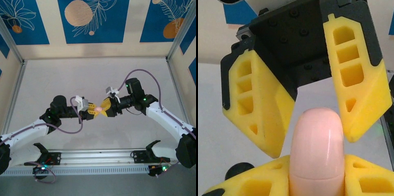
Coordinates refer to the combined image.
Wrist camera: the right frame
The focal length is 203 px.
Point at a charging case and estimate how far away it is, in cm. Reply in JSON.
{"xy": [317, 158], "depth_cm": 6.6}
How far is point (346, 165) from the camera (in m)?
0.076
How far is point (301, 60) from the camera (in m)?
0.160
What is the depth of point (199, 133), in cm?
42.1
